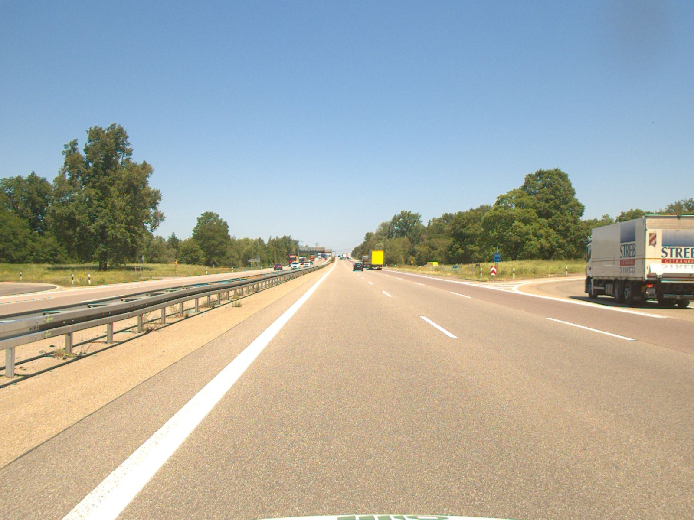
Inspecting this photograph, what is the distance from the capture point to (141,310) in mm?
13830

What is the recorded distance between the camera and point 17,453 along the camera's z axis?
5.62m

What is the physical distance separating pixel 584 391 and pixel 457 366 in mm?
2313

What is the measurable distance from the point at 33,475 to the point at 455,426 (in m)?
3.68

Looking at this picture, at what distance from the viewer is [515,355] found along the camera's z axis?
11.9 m

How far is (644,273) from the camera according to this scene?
27.0m

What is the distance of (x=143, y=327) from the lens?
1525 cm

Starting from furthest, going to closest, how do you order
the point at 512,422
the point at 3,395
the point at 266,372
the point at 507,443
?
1. the point at 266,372
2. the point at 3,395
3. the point at 512,422
4. the point at 507,443

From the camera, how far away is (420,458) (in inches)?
219

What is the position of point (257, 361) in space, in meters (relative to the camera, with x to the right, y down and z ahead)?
(-1.40, 1.52, 10.99)

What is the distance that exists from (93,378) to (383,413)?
14.3 feet

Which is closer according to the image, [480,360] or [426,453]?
[426,453]

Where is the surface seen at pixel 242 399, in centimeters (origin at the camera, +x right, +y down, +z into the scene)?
(-119, 151, 795)

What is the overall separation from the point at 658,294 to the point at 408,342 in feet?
51.2

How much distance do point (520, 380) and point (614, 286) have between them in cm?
2343

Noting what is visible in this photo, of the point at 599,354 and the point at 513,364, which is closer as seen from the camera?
the point at 513,364

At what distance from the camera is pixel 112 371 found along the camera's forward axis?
9.78 meters

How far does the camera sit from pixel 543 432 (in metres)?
6.50

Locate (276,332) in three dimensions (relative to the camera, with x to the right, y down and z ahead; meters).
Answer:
(-1.59, 1.56, 15.83)

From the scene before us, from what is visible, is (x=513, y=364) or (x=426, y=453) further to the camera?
(x=513, y=364)

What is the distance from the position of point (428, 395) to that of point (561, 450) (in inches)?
99.1

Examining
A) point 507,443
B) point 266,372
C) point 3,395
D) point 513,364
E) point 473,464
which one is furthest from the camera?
point 513,364

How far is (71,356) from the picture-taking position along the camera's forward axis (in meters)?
11.1
